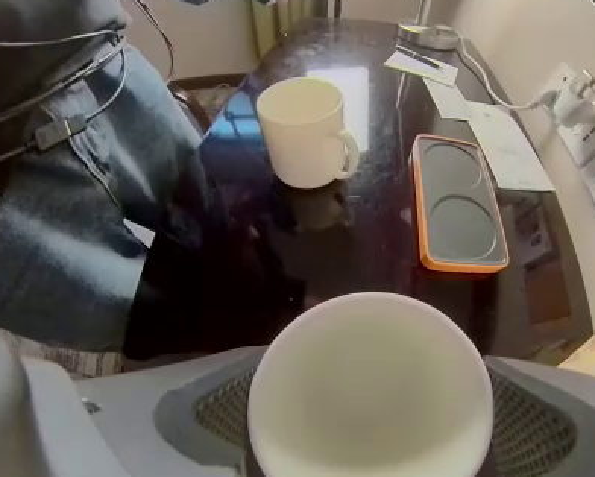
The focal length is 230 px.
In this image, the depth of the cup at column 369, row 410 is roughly 3in.
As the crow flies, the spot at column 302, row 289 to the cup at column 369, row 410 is 5in.
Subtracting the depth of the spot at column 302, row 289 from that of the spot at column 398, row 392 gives -5in.
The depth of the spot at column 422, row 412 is 3in.
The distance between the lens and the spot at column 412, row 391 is 3in.
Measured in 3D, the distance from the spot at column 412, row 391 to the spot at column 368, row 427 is 1in.
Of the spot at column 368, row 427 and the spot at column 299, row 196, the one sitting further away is the spot at column 299, row 196.
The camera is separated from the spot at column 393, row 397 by 3in.
